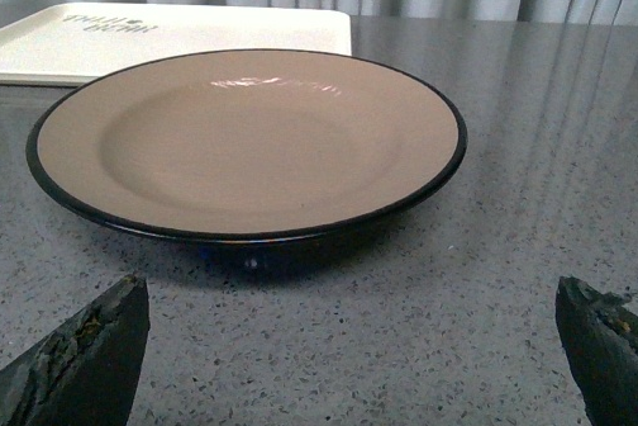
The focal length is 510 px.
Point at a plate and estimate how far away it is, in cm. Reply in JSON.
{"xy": [228, 146], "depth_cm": 30.7}
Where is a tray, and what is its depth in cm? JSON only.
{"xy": [70, 45], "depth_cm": 54.0}
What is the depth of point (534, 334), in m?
0.21
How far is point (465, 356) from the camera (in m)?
0.20
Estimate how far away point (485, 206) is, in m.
0.29
